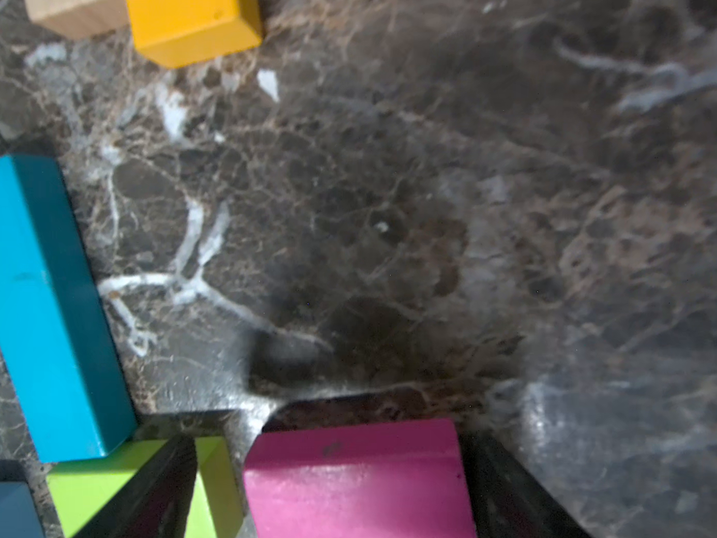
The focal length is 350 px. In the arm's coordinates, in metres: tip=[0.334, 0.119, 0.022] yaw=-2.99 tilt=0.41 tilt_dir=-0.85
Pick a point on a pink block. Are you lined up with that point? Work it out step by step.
Pink block: at (356, 486)
Going straight down, the gripper lands at: (328, 451)
Error right in the image ≈ 0.009 m
Error up in the image ≈ -0.003 m
Image right, in the arm's axes = (cos(yaw), sin(yaw)) = (cos(-2.99), sin(-2.99)) = (-0.989, -0.151)
Image up, in the arm's axes = (-sin(yaw), cos(yaw)) = (0.151, -0.989)
Move = error right × image right + error up × image up = 0.009 × (-0.989, -0.151) + (-0.003) × (0.151, -0.989) = (-0.009, 0.002) m
New position = tip + move = (0.334, 0.119) + (-0.009, 0.002) = (0.325, 0.121) m
Distance to move = √((-0.009)² + 0.002²) = 0.009 m
Lined up (within 0.02 m)? 0.009 < 0.02, so yes
